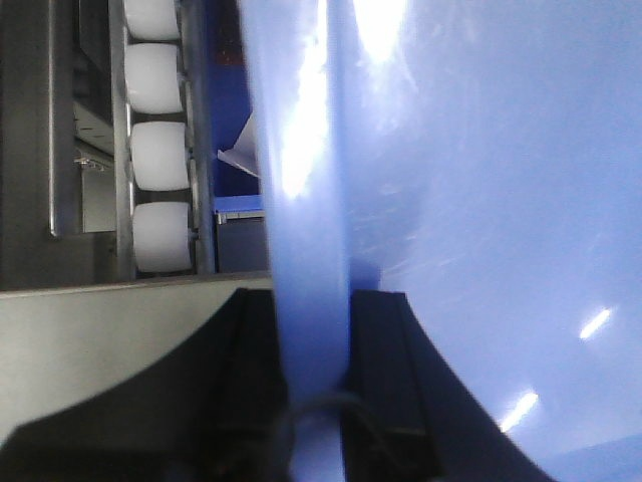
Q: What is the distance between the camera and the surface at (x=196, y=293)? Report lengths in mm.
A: approximately 214 millimetres
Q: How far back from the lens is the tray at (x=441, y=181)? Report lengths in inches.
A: approximately 5.3 inches
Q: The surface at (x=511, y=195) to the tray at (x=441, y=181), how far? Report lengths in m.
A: approximately 0.024 metres
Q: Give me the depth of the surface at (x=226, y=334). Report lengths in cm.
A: approximately 9.0 centimetres
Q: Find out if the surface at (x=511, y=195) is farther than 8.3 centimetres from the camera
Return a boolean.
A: true
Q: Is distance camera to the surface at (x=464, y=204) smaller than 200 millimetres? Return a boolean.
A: true
